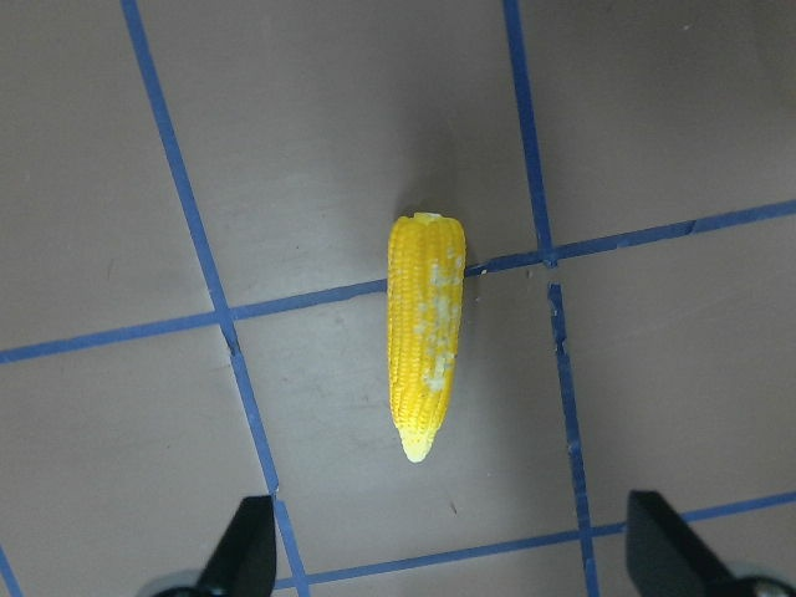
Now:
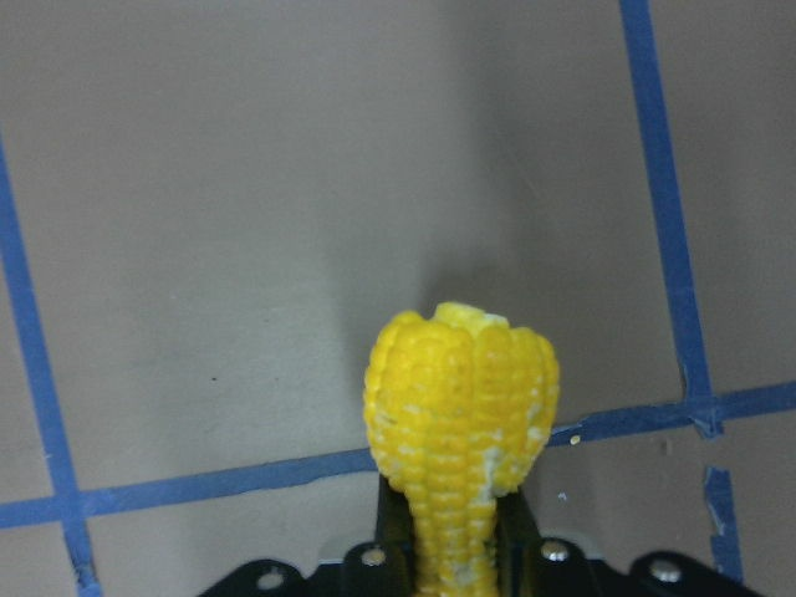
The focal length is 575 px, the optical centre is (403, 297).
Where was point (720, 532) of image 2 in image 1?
[555, 314]
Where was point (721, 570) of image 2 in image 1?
[556, 332]
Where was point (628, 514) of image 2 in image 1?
[510, 307]
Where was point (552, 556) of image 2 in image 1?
on the gripper
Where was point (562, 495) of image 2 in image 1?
[477, 299]
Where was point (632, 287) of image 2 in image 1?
[513, 192]
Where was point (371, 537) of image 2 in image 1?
on the gripper
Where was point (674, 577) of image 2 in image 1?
on the gripper
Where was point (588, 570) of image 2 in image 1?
on the gripper
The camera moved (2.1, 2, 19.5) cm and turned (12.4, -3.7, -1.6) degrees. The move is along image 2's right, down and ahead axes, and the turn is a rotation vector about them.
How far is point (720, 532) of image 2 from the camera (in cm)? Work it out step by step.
In image 1: (555, 314)
Lens distortion: small
Without the rotation = (555, 314) rotated by (-12.4, 3.7, 1.6) degrees = (599, 448)
Parallax in x = 599 - 720 = -121 px
Pixels from centre = 599 - 403 = 196 px
Depth = (focal length × move right - pixels from centre × move ahead) / parallax = (575 × 2.1 - 196 × 19.5) / (-121) = (1207.5 - 3822) / (-121) = -2614.5 / (-121) = 21.6 cm
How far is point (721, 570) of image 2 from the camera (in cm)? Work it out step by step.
In image 1: (556, 332)
Lens distortion: small
Without the rotation = (556, 332) rotated by (-12.4, 3.7, 1.6) degrees = (601, 468)
Parallax in x = 601 - 721 = -120 px
Pixels from centre = 601 - 403 = 198 px
Depth = (focal length × move right - pixels from centre × move ahead) / parallax = (575 × 2.1 - 198 × 19.5) / (-120) = (1207.5 - 3861) / (-120) = -2653.5 / (-120) = 22.1 cm
